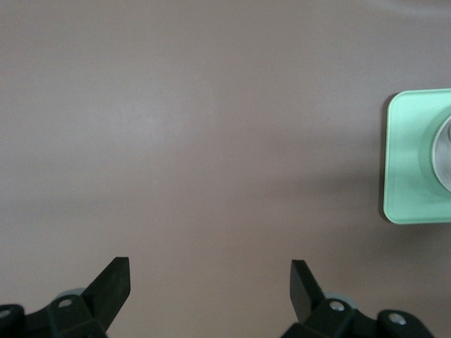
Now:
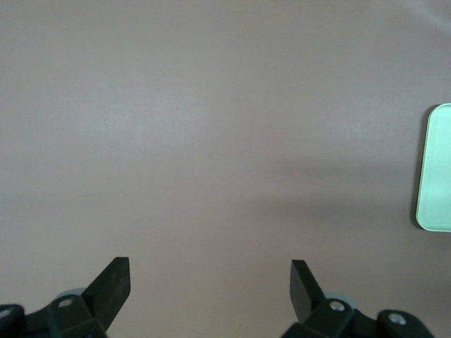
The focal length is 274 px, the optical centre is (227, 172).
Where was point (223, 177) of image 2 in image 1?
[182, 185]
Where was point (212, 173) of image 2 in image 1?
[171, 183]
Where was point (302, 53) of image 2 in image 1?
[250, 52]
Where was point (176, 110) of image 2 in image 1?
[128, 122]
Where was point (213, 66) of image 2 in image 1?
[161, 74]
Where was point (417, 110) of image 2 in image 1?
[376, 101]
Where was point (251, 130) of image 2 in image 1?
[206, 136]
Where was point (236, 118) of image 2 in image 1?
[189, 125]
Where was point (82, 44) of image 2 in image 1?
[26, 63]
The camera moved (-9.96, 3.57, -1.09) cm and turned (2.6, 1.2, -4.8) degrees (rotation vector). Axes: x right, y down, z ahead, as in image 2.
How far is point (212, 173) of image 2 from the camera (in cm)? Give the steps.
Same point in image 1: (171, 183)
Lens distortion: small
With the camera's turn undone = (171, 183) rotated by (-2.6, -1.2, 4.8) degrees = (164, 191)
Disparity in x = 164 - 212 = -48 px
Pixels from centre = 164 - 227 = -63 px
Depth = (focal length * move right - pixels from centre * move ahead) / disparity = (274 * (-9.96) - (-63) * (-1.09)) / (-48) = (-2729.04 - 68.67) / (-48) = -2797.71 / (-48) = 58.3 cm
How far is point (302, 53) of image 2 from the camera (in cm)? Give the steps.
Same point in image 1: (250, 52)
Lens distortion: small
With the camera's turn undone = (250, 52) rotated by (-2.6, -1.2, 4.8) degrees = (253, 69)
Disparity in x = 253 - 302 = -49 px
Pixels from centre = 253 - 227 = 26 px
Depth = (focal length * move right - pixels from centre * move ahead) / disparity = (274 * (-9.96) - 26 * (-1.09)) / (-49) = (-2729.04 - (-28.34)) / (-49) = -2700.7 / (-49) = 55.1 cm
